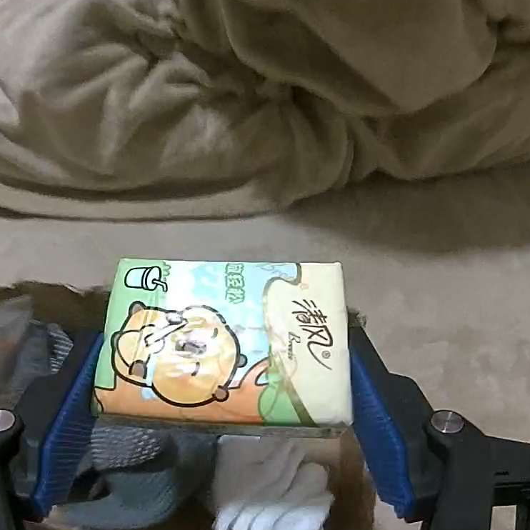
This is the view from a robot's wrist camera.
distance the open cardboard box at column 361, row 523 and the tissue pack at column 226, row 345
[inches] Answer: 4.0 in.
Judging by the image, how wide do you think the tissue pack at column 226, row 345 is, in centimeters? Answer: 6.0 cm.
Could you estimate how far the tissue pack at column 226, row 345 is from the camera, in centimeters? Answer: 10.2 cm.
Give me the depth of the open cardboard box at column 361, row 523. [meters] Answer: 0.129 m.
